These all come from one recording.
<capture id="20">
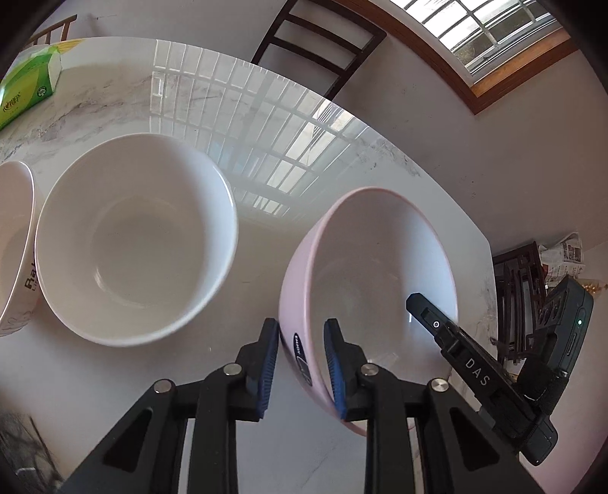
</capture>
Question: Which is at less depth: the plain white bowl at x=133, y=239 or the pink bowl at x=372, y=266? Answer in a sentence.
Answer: Between the plain white bowl at x=133, y=239 and the pink bowl at x=372, y=266, the lens is nearest to the plain white bowl.

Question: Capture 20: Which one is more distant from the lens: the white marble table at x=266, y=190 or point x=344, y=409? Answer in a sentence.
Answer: Checking the white marble table at x=266, y=190 against point x=344, y=409, the farther from the camera turns out to be the white marble table at x=266, y=190.

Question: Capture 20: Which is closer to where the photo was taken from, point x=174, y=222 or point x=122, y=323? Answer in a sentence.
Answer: Of point x=174, y=222 and point x=122, y=323, the lower depth value goes to point x=122, y=323.

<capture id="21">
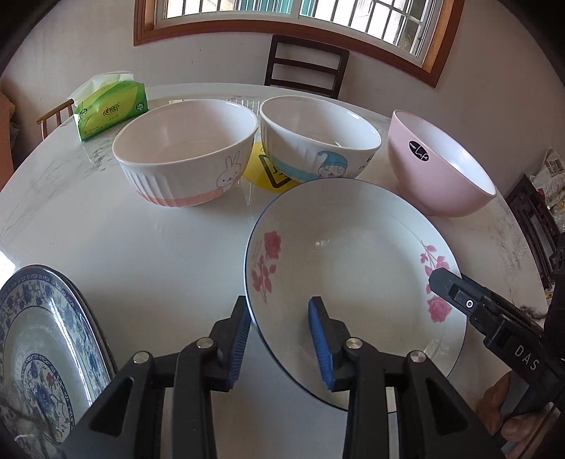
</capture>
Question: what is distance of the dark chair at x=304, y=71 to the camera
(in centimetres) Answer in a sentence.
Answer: The dark chair at x=304, y=71 sits 73.1 centimetres from the camera.

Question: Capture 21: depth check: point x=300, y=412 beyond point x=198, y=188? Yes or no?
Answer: No.

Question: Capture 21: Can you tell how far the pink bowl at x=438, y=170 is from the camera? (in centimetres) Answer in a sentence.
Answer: Relative to the camera, the pink bowl at x=438, y=170 sits at a depth of 13.8 centimetres.

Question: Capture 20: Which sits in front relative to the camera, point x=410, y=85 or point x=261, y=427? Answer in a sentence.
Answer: Comparing point x=410, y=85 with point x=261, y=427, the nearer to the camera is point x=261, y=427.

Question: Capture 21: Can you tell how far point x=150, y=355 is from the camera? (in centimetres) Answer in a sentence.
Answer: The picture puts point x=150, y=355 at a depth of 6.4 centimetres.

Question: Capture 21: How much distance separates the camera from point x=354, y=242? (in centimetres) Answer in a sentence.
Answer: Seen from the camera, point x=354, y=242 lies at a depth of 16.4 centimetres.

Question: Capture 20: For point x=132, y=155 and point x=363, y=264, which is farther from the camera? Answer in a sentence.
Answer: Seen from the camera, of point x=132, y=155 and point x=363, y=264 the further one is point x=363, y=264.

